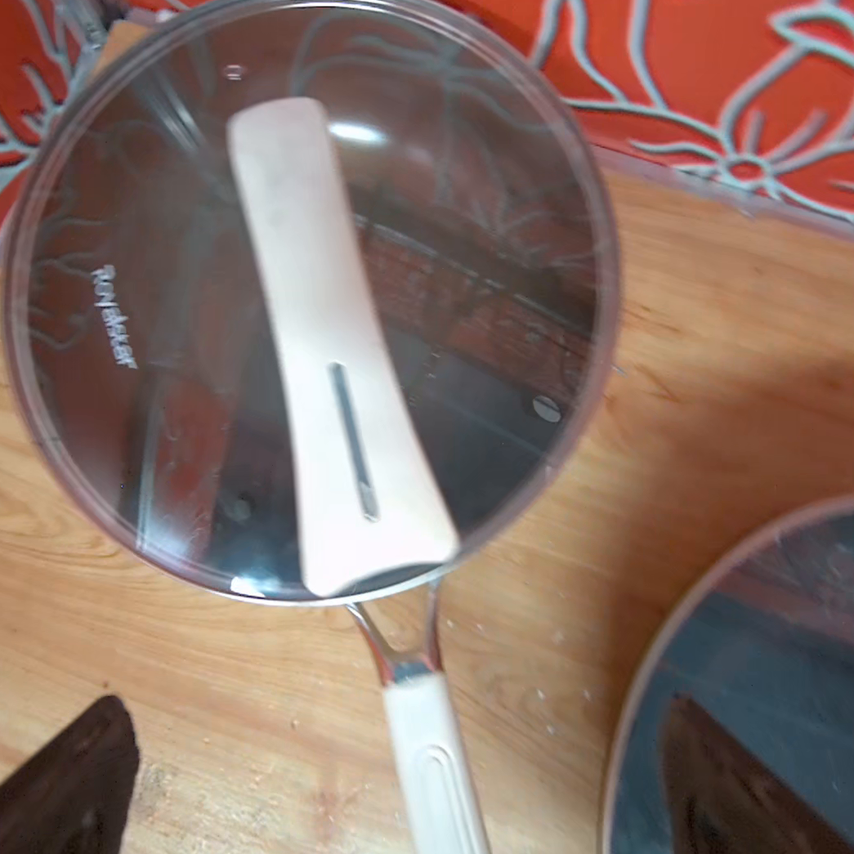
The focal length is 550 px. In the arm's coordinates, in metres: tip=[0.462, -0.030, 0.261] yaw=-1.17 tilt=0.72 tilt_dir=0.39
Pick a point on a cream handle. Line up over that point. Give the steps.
Cream handle: pixel (328, 339)
Spot straight below the gripper: (387, 607)
Offset right in the image ≈ -0.023 m
Offset up in the image ≈ 0.102 m
Image right, in the arm's axes = (cos(yaw), sin(yaw)) = (cos(-1.17), sin(-1.17)) = (0.390, -0.921)
Image up, in the arm's axes = (-sin(yaw), cos(yaw)) = (0.921, 0.390)
Move = offset right × image right + offset up × image up = -0.023 × (0.390, -0.921) + 0.102 × (0.921, 0.390) = (0.085, 0.061) m
New position = tip + move = (0.462, -0.030) + (0.085, 0.061) = (0.547, 0.031) m
Length of the move = √(0.085² + 0.061²) = 0.105 m
Lined up before moving (within 0.02 m)? 0.105 ≥ 0.02, so no
